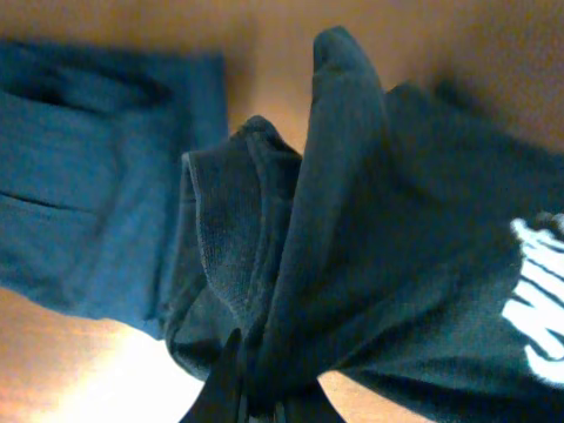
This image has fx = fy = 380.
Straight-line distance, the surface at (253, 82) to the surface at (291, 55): 4.1 centimetres.
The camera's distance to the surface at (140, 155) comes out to 31.5 centimetres.
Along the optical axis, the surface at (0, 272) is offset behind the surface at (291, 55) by 6.3 centimetres.
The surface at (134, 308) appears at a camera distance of 33.2 centimetres.
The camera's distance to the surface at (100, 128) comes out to 34.1 centimetres.
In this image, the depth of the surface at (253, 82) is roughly 34.5 centimetres.
